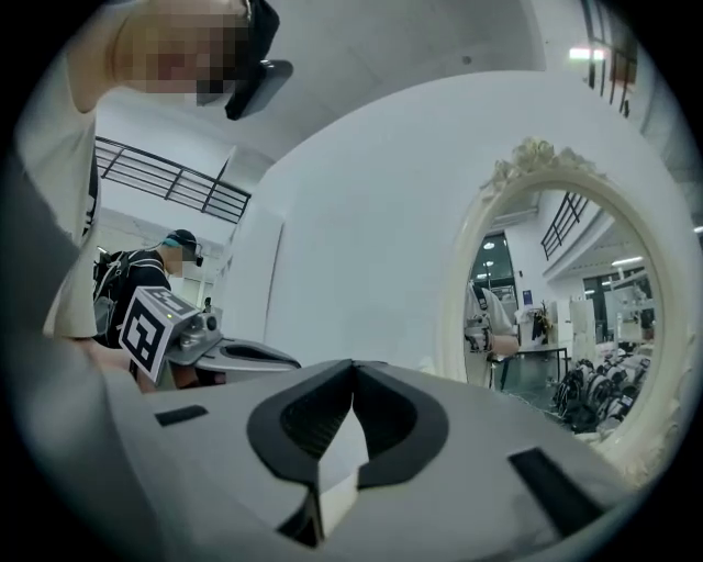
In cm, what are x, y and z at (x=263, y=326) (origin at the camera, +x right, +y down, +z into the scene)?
(-52.4, 28.7, 89.0)

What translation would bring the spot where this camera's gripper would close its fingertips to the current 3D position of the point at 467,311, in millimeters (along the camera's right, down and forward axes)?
(224, 10, 167)

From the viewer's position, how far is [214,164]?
104.75 inches

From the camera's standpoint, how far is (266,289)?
36.76 inches

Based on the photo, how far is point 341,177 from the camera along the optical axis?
718 millimetres

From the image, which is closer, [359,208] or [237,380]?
[237,380]

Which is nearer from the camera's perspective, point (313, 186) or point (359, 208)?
point (359, 208)

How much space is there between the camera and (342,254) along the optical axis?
0.587 m

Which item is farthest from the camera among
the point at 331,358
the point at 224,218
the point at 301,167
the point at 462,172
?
the point at 224,218

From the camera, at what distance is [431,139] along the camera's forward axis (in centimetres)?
42.3

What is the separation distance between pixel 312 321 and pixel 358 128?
102.4 centimetres

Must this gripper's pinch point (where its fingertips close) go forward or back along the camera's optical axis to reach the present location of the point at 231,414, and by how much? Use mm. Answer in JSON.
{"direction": "back", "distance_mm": 67}

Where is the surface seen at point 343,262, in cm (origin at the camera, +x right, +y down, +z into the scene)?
(-3.1, -5.2, 57.2)

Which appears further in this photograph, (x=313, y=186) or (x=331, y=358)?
(x=313, y=186)

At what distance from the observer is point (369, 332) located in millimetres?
442

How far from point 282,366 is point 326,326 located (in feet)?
1.359

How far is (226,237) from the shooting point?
275.8cm

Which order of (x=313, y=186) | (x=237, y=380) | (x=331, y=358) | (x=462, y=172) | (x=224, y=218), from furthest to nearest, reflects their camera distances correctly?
(x=224, y=218)
(x=313, y=186)
(x=331, y=358)
(x=462, y=172)
(x=237, y=380)

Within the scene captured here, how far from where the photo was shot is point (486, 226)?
27.0 centimetres

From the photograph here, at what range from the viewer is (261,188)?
2.213 m

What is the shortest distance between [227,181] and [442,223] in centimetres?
452.9

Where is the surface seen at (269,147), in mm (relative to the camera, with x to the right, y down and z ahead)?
(-2007, -3179, 3185)

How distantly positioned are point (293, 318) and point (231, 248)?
0.771 metres

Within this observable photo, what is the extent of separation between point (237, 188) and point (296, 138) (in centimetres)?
188.3

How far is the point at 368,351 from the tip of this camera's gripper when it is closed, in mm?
358

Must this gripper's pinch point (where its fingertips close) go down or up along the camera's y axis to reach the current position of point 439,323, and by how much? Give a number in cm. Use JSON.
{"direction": "down", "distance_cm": 3.5}

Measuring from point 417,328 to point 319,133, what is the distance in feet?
5.466
